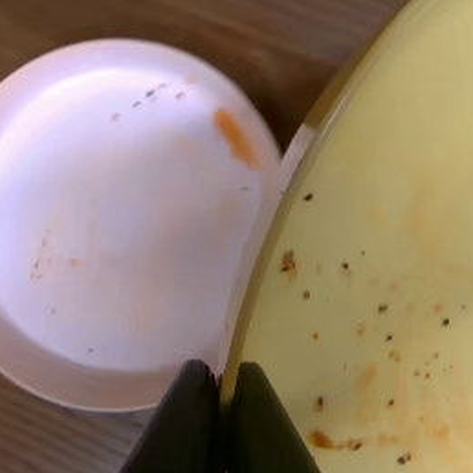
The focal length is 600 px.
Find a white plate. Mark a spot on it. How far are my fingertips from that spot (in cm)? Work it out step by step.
Where the fingertips would meet: pixel (213, 390), depth ≈ 9.5 cm
White plate: pixel (105, 189), depth ≈ 31.6 cm
Forward = object depth - fingertip depth = 31.6 - 9.5 = 22.1 cm
Right of the fingertips ≈ -6.0 cm
Down from the fingertips ≈ -2.8 cm
Total distance = √(forward² + right² + down²) = √(22.1² + (-6.0)² + (-2.8)²) = 23.1 cm
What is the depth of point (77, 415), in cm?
32.1
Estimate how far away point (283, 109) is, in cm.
31.2
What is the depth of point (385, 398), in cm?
12.4
